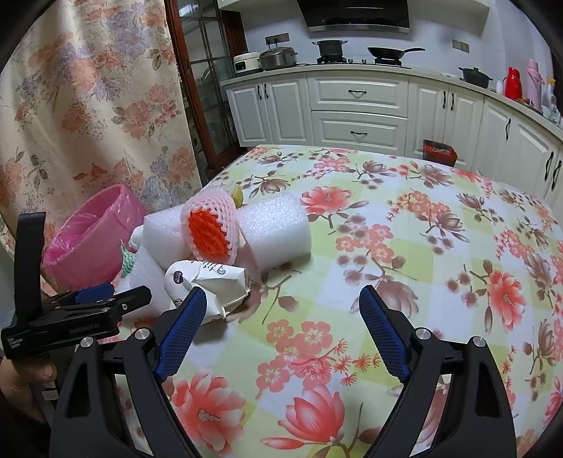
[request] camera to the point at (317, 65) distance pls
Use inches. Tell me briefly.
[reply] The point at (317, 65) sits 46.5 in from the camera.
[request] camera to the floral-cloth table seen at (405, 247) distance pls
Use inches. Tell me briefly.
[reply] The floral-cloth table seen at (405, 247) sits 9.0 in from the camera.
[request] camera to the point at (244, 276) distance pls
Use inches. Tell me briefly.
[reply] The point at (244, 276) sits 8.0 in from the camera.
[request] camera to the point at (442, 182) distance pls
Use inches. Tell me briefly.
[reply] The point at (442, 182) sits 12.1 in from the camera.
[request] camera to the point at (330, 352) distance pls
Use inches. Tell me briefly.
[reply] The point at (330, 352) sits 6.4 in from the camera.
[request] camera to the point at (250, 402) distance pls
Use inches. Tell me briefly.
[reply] The point at (250, 402) sits 5.5 in from the camera.
